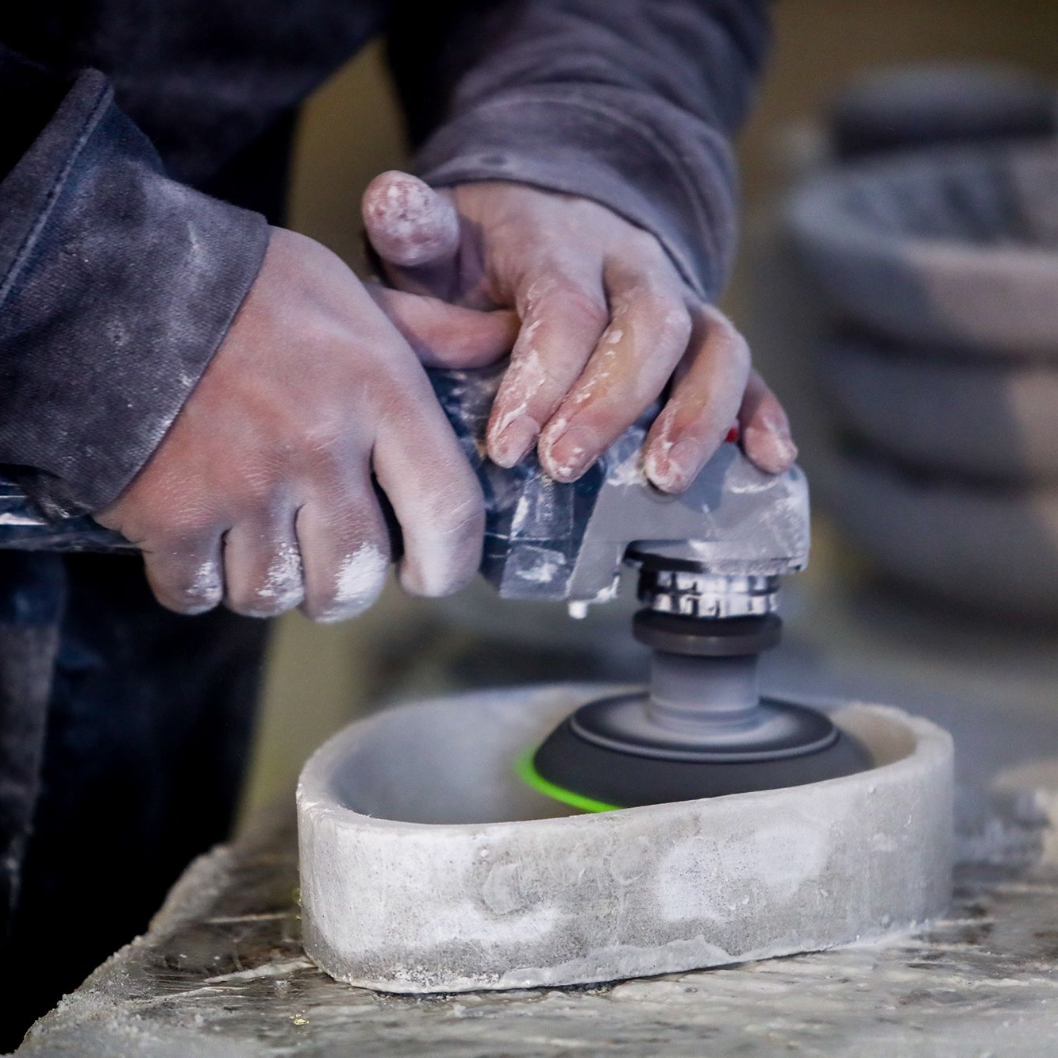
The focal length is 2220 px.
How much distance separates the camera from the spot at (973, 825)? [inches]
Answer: 27.1 in
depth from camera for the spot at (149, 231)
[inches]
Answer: 22.6 in
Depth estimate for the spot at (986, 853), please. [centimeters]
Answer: 67.5 cm
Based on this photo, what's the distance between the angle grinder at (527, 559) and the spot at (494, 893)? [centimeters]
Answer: 9.5 cm
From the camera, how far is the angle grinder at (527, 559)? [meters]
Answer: 0.607 m
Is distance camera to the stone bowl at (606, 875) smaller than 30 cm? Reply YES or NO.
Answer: NO
